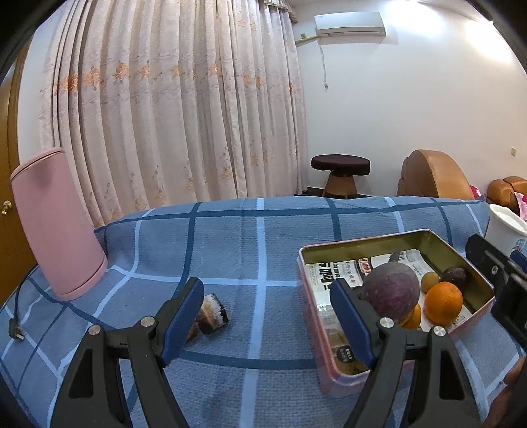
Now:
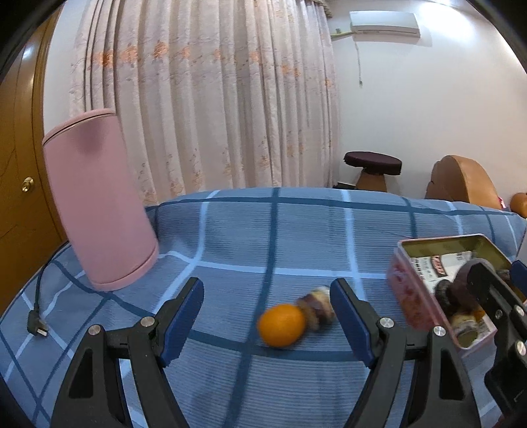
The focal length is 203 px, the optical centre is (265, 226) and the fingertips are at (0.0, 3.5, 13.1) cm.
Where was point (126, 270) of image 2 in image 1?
[78, 283]
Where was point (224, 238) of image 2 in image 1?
[152, 252]
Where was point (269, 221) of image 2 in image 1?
[187, 234]
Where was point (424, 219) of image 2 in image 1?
[350, 220]
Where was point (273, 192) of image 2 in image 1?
[193, 207]
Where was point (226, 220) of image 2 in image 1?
[153, 236]
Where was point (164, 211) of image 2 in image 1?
[111, 230]
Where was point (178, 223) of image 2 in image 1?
[120, 240]
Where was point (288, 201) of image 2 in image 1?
[205, 215]
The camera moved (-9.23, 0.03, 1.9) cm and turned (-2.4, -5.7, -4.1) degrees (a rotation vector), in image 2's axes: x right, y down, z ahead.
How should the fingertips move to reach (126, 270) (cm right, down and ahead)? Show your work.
In image 1: (78, 283)
Lens distortion: too large to triangulate
Estimated depth ≈ 22.1 cm
Right of the camera ≈ -18.6 cm
Down from the camera ≈ 5.9 cm
Offset = (right, down, depth) − fingertips = (-18.6, 5.9, 22.1) − (0.0, 3.5, 13.1) = (-18.6, 2.4, 9.0) cm
Between the fingers? no
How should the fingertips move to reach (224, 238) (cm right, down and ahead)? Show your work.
In image 1: (152, 252)
Lens distortion: too large to triangulate
Estimated depth ≈ 27.9 cm
Right of the camera = (x − centre x) × depth / focal length = (224 − 265) × 27.9 / 203 = -5.6 cm
Down from the camera = (y − centre y) × depth / focal length = (238 − 226) × 27.9 / 203 = 1.6 cm
Offset = (right, down, depth) − fingertips = (-5.6, 1.6, 27.9) − (0.0, 3.5, 13.1) = (-5.6, -1.9, 14.8) cm
Between the fingers? no
